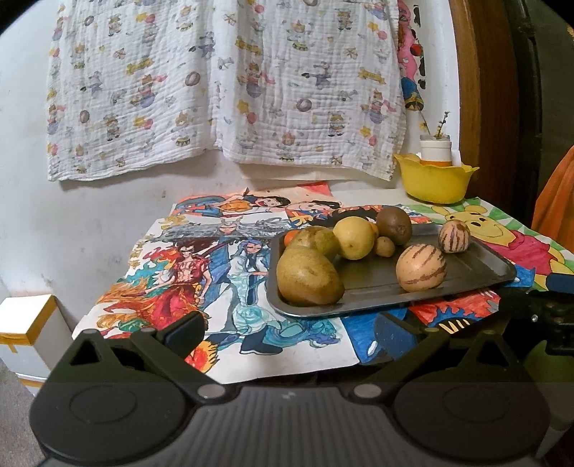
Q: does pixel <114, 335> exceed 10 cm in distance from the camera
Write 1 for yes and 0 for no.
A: 1
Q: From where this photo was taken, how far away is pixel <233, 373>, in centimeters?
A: about 18.1 cm
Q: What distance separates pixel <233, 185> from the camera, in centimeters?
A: about 63.8 cm
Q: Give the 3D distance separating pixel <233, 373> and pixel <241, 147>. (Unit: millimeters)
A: about 473 mm
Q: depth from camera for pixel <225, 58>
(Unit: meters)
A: about 0.449 m
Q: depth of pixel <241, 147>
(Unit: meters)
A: about 0.534 m
